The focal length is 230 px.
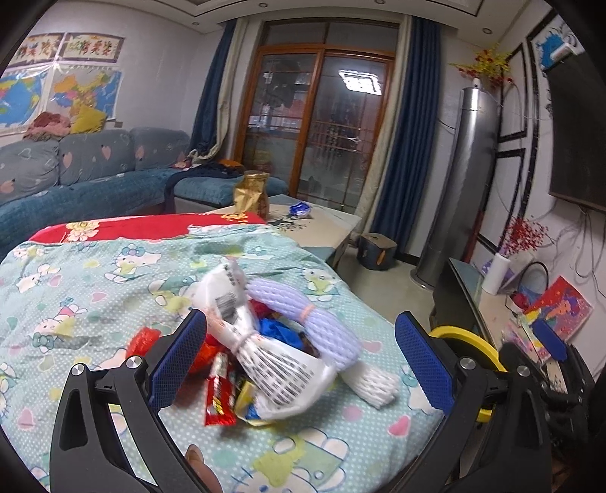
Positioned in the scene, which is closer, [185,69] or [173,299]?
[173,299]

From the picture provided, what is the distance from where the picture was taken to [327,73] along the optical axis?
2.101 meters

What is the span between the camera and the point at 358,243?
2173 mm

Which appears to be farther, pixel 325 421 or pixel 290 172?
pixel 290 172

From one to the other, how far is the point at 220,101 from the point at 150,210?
1.537 meters

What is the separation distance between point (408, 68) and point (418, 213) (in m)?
1.460

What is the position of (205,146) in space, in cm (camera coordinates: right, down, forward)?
(-110.8, -119.1, 234.8)

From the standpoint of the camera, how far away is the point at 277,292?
0.256m

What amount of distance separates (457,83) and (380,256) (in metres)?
1.970

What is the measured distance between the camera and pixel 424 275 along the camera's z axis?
5.938 ft

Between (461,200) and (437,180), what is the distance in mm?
470

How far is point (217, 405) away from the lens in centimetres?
15.4

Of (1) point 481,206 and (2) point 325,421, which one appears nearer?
(2) point 325,421

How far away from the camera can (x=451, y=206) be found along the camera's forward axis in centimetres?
156.7

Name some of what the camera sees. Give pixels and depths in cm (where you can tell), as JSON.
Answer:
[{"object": "yellow bin", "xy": [468, 337], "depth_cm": 43.7}, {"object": "purple foam net", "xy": [303, 315]}, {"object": "white printed bag", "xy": [272, 369], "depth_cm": 17.0}, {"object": "red wrapper", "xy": [219, 394], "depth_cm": 16.5}, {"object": "white foam net", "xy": [373, 381]}, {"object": "Hello Kitty cloth", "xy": [94, 280]}]

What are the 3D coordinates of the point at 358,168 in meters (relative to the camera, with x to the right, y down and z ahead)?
(0.619, -0.874, 2.386)

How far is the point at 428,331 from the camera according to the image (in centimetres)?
123.9

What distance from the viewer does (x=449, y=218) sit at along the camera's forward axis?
5.204 feet
